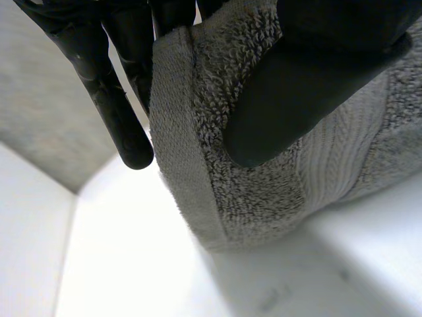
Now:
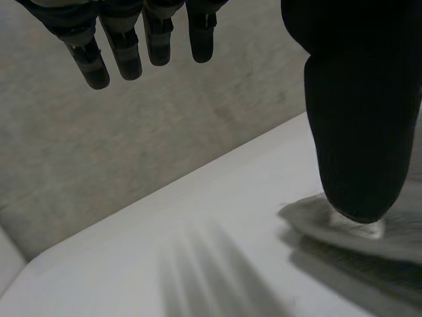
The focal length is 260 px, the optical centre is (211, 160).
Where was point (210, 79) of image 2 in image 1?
out of view
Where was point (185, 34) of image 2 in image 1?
out of view
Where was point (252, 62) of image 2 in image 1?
out of view
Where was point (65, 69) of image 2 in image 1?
out of view
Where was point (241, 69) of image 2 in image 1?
out of view
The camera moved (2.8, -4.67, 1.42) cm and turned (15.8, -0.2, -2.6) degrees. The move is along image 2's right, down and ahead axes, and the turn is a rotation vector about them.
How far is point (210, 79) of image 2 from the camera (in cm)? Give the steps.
Match in image 1: out of view, so can't triangulate
Depth ≈ 68.1 cm
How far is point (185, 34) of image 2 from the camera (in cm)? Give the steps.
Match in image 1: out of view, so can't triangulate
Depth ≈ 64.6 cm
